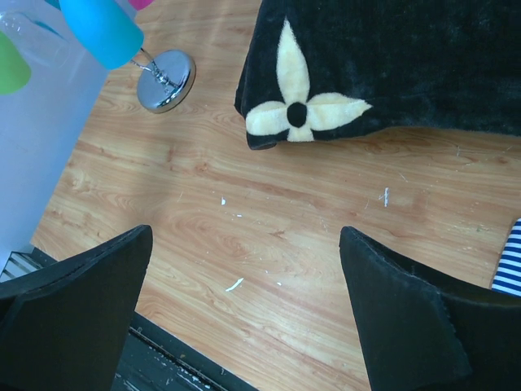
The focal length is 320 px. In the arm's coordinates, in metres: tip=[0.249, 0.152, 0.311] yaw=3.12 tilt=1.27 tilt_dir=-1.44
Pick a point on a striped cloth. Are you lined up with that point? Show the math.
Striped cloth: at (507, 278)
Spot straight below the gripper: (352, 286)
Offset right in the picture ≈ 0.162 m
Offset up in the picture ≈ 0.000 m
Picture right, in the arm's axes = (cos(yaw), sin(yaw)) = (cos(3.12), sin(3.12)) = (-1.000, 0.022)
Picture up, in the arm's axes = (-sin(yaw), cos(yaw)) = (-0.022, -1.000)
Move = offset right · picture right + offset up · picture up = 0.162 · (-1.000, 0.022) + 0.000 · (-0.022, -1.000) = (-0.162, 0.004) m
Target = tip + move = (0.249, 0.152) + (-0.162, 0.004) = (0.087, 0.156) m
Length of the move = √((-0.162)² + 0.004²) = 0.162 m
Lined up (within 0.02 m)? 0.162 ≥ 0.02, so no
